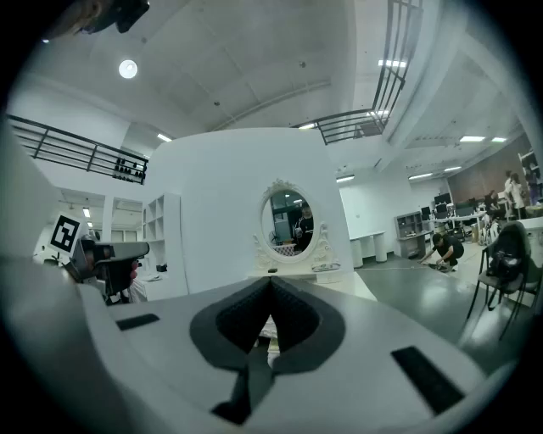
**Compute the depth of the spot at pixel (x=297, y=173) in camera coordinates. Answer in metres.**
Roughly 1.053 metres from the viewpoint.

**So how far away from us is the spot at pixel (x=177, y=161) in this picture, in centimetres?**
187.3 centimetres from the camera.

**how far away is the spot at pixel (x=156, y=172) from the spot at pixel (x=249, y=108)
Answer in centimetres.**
About 381.3 centimetres apart.

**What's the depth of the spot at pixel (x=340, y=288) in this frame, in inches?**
25.2 inches.

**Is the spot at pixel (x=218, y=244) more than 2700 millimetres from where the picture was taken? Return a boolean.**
false

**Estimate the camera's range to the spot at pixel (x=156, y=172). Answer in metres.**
The spot at pixel (x=156, y=172) sits about 2.215 metres away.

